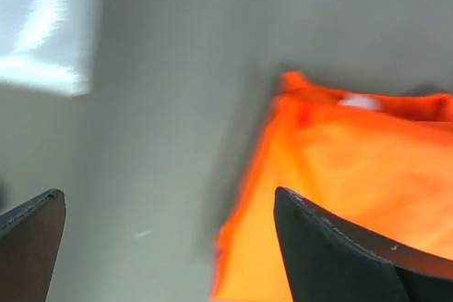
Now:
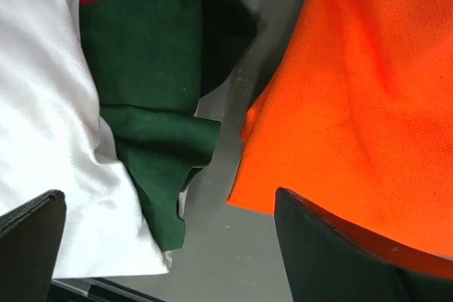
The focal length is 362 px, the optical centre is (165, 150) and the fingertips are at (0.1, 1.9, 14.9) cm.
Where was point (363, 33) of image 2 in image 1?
[305, 185]
